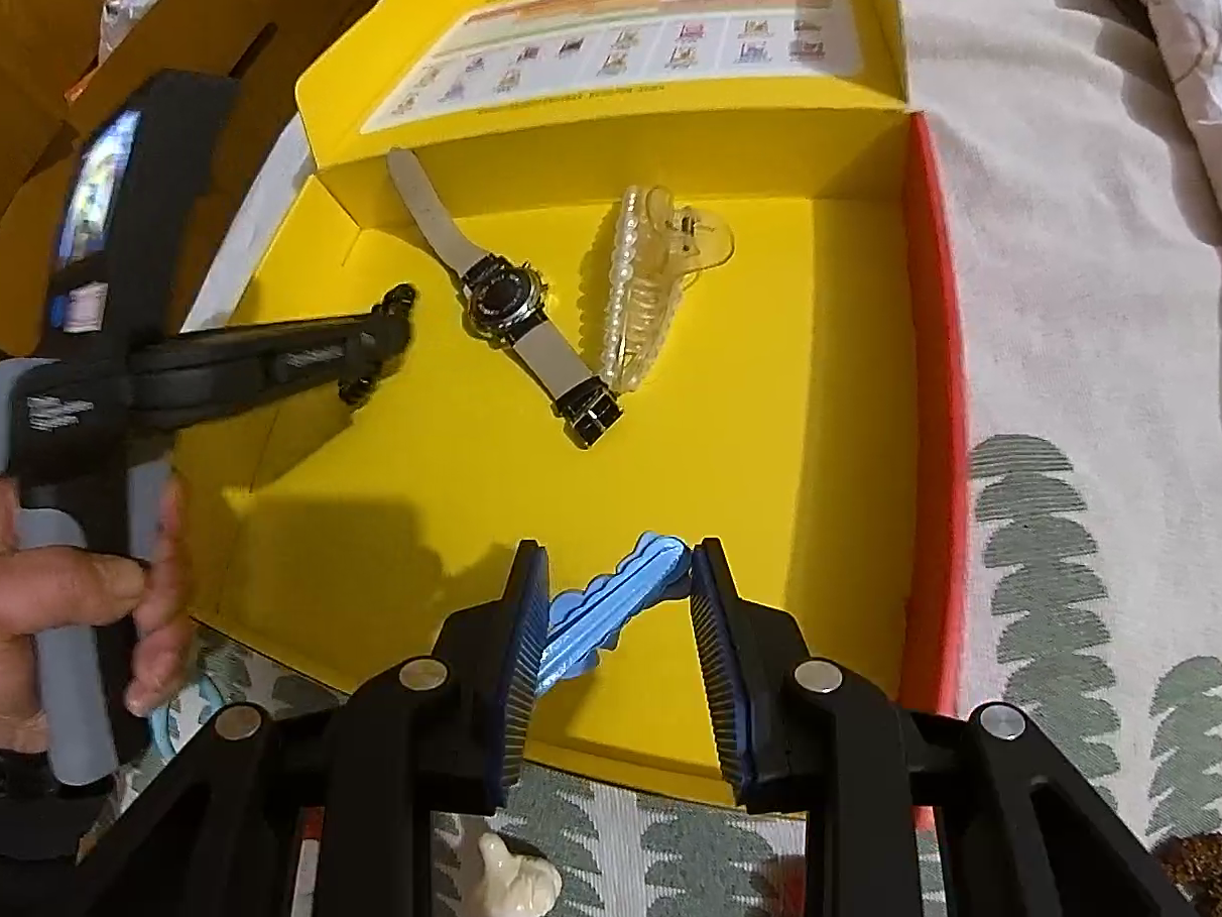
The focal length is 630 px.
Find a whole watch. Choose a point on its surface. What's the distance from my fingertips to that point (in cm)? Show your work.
Where the fingertips would meet: pixel (623, 576), depth ~ 12.9 cm
Whole watch: pixel (502, 295), depth ~ 28.0 cm
Forward = object depth - fingertip depth = 28.0 - 12.9 = 15.1 cm
Right of the fingertips ~ -5.4 cm
Down from the fingertips ~ -8.7 cm
Total distance = sqrt(forward**2 + right**2 + down**2) = sqrt(15.1**2 + (-5.4)**2 + (-8.7)**2) = 18.2 cm
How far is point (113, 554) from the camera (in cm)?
13.5
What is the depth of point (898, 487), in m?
0.203
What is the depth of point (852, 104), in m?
0.226
